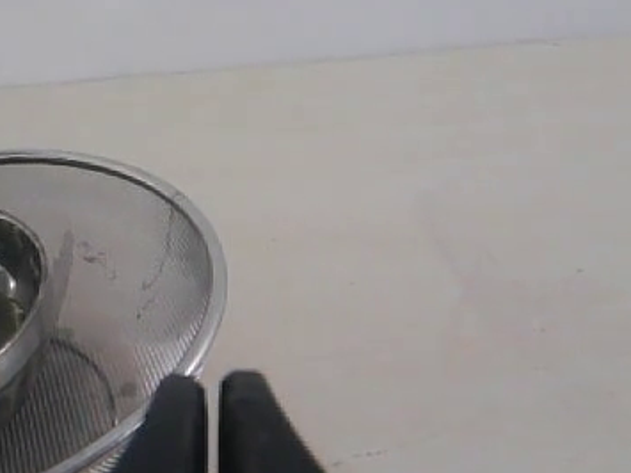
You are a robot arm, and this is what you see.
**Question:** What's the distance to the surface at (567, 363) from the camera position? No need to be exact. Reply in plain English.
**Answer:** Along the camera's viewing axis, the surface at (567, 363) is 41cm out.

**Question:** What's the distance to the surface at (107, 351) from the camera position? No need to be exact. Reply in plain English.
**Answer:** Along the camera's viewing axis, the surface at (107, 351) is 40cm out.

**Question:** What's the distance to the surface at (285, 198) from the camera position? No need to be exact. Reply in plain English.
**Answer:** Along the camera's viewing axis, the surface at (285, 198) is 52cm out.

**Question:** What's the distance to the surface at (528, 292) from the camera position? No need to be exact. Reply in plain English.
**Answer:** Along the camera's viewing axis, the surface at (528, 292) is 45cm out.

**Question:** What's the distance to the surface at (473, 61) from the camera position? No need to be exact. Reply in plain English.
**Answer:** Along the camera's viewing axis, the surface at (473, 61) is 69cm out.

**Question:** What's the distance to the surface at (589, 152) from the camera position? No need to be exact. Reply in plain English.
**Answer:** Along the camera's viewing axis, the surface at (589, 152) is 57cm out.

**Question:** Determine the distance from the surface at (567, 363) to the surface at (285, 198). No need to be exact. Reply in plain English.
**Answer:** The vector from the surface at (567, 363) to the surface at (285, 198) has a length of 19cm.

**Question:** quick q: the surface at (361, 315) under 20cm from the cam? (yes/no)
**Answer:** No.

